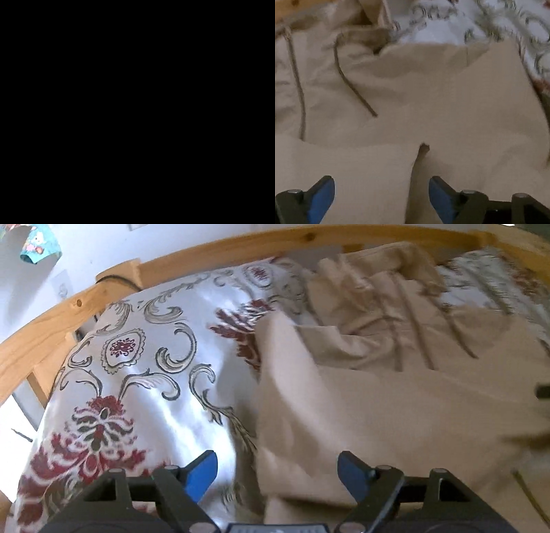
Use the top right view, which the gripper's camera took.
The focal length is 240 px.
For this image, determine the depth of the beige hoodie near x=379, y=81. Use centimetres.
31.3 centimetres.
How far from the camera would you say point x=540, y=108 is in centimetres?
21.4 centimetres.
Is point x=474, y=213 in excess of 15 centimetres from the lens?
No.
